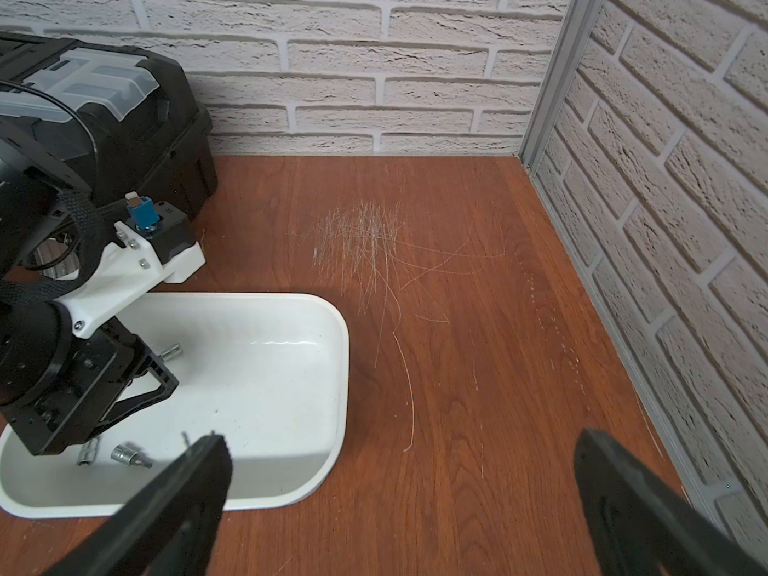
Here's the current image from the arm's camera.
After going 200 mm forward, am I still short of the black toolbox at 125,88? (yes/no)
Yes.

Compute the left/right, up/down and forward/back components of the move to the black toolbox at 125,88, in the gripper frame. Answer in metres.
It's 0.278 m to the left, 0.056 m up and 0.324 m forward.

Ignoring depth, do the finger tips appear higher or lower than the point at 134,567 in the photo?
The finger tips are higher in the photo.

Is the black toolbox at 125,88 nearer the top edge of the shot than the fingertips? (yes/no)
Yes.

